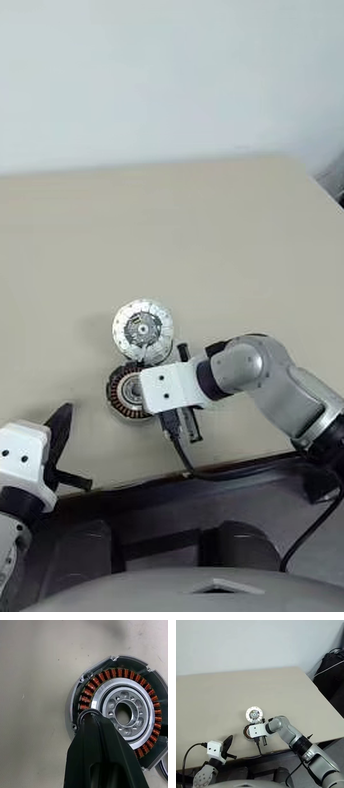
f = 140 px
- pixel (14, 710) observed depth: 11 cm
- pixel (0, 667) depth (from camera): 11 cm
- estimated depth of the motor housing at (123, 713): 13 cm
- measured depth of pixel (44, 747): 12 cm
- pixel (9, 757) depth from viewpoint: 11 cm
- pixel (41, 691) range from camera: 12 cm
